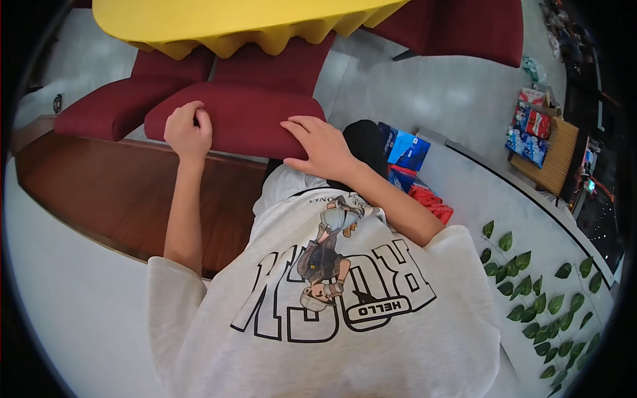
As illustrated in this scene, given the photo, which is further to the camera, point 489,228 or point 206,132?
point 489,228

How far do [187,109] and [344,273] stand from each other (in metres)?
0.34

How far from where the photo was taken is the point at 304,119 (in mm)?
364

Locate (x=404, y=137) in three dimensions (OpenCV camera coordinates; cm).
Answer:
(52.8, -36.6, 116.8)

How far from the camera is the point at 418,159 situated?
125.9 cm

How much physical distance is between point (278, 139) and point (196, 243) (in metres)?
0.25

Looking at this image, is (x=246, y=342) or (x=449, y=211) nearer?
(x=246, y=342)

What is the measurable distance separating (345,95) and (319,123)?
1059 millimetres

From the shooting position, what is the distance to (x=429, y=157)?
4.037ft

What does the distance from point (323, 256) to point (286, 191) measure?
0.21 metres

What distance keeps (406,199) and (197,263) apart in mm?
393

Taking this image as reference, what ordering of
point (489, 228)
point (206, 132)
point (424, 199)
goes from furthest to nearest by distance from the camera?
point (424, 199) > point (489, 228) > point (206, 132)

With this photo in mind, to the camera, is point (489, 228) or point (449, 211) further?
point (449, 211)

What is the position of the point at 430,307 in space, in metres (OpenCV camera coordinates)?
(0.119, 0.120, 0.171)

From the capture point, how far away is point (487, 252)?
0.69 meters

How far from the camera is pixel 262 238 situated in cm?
27.8

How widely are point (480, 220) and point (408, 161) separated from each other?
61.3cm

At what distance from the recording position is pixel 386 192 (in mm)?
333

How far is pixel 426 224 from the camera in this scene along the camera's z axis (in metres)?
0.32

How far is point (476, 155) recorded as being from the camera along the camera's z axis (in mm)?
918

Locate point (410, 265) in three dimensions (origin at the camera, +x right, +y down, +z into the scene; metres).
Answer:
(0.112, 0.086, 0.223)

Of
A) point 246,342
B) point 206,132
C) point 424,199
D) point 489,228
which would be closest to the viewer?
point 246,342

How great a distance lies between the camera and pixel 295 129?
0.36 metres
